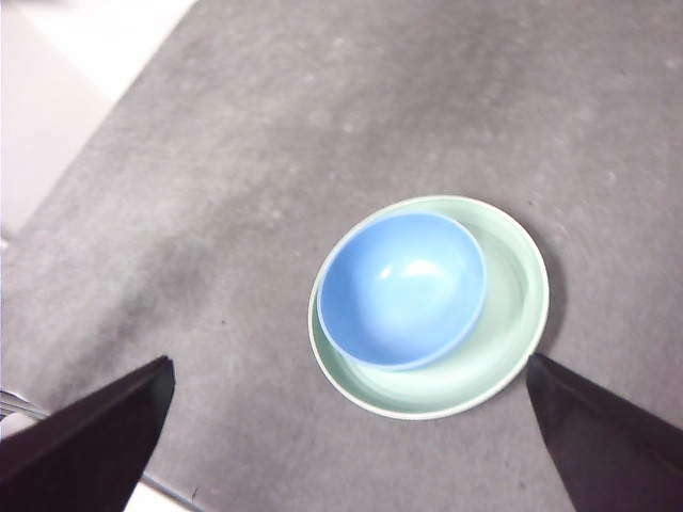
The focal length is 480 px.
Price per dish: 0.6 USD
Prompt: Pixel <340, 240> and pixel <117, 457>: which of them is farther from the lens?
Response: Pixel <340, 240>

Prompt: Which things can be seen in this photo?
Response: Blue bowl, pale green dish, grey surface, gripper fingers

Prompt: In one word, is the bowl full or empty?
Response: Empty

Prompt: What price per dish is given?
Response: 0.6 USD

Prompt: For this image, determine the depth of the bowl at <403, 288>. Answer in centimeters.
Response: Roughly 43.2 centimeters

Prompt: Going by depth from the camera, is pixel <558, 109> the nearer one relative to the point at <512, 309>? Reply YES or NO.
Response: NO

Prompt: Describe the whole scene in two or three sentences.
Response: A blue bowl rests inside a shallow, pale green dish on a mottled grey surface. Two dark gripper fingers reach in from the lower corners of the view. A pale area is visible beyond the grey surface at the upper left.

Prompt: What's the straight distance from the bowl at <403, 288> over to pixel <558, 109>? Answer in centimeters.
Response: Roughly 22.8 centimeters

